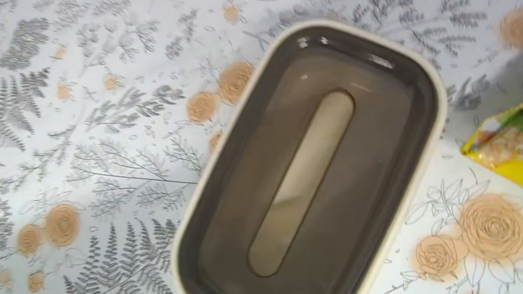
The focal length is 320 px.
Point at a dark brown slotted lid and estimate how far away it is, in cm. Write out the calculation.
Location: (305, 186)
Edge pixels: (222, 149), (386, 230)
Span in pixels = √((386 - 222)² + (230 - 149)²) = 183 px
Real span ≈ 10.9 cm
Depth = focal length × real span / span in pixels = 320 × 10.9 / 183 = 19.1 cm
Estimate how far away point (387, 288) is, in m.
0.240
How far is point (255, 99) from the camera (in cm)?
21.9
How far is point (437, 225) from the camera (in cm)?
23.9
